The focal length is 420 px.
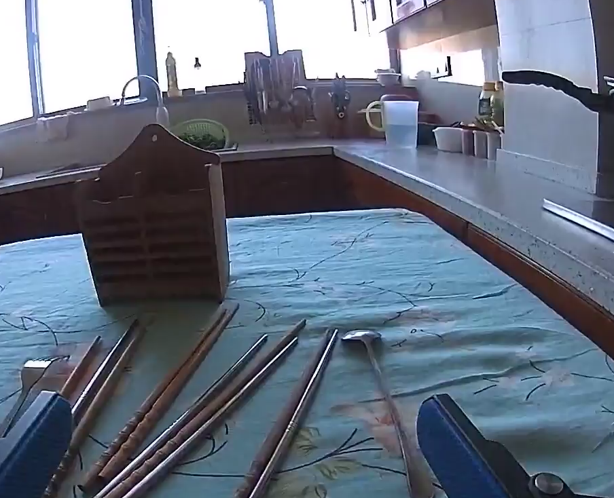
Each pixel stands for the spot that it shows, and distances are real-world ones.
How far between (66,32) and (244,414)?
2197 mm

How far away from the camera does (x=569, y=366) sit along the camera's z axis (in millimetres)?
266

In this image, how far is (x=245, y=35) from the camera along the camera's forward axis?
182.8 centimetres

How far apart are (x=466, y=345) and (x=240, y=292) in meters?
0.225

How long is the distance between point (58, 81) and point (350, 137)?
1.486 meters

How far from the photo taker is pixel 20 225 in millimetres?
1309

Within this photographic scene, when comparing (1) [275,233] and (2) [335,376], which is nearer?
(2) [335,376]

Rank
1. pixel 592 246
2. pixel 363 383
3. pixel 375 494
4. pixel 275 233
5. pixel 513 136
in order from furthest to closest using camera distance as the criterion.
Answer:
pixel 513 136 → pixel 275 233 → pixel 592 246 → pixel 363 383 → pixel 375 494

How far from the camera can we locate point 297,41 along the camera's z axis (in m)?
1.880

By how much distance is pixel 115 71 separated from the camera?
70.27 inches

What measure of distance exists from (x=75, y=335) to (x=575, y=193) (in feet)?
2.361

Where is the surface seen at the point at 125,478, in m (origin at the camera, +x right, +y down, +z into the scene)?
(-0.097, 0.128, 0.191)

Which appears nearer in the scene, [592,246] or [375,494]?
[375,494]

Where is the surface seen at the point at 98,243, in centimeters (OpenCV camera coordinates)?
(-20.6, -0.8, 37.9)

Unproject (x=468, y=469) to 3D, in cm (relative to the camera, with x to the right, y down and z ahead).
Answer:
(3.9, 4.9, 8.1)

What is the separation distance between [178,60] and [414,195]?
5.088 feet

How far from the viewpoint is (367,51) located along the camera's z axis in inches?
76.58

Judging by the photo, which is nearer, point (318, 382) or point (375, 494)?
point (375, 494)

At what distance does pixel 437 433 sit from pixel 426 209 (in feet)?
2.139

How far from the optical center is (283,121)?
170.3cm

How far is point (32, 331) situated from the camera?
34.6cm

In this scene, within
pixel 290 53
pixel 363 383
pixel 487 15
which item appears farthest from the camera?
pixel 290 53

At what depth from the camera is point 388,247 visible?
1.693 feet
